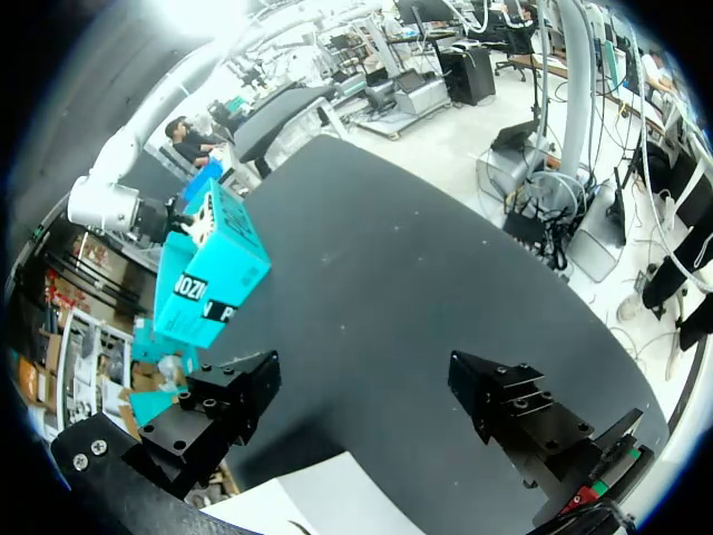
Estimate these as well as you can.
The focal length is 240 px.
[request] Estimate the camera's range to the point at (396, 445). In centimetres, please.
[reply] 24.1
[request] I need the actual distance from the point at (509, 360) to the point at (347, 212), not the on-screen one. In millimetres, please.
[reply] 379
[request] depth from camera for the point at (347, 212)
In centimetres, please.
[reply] 45.3
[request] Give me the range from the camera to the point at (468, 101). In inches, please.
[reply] 60.3
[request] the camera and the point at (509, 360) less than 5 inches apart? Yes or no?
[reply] no
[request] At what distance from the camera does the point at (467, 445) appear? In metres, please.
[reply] 0.205
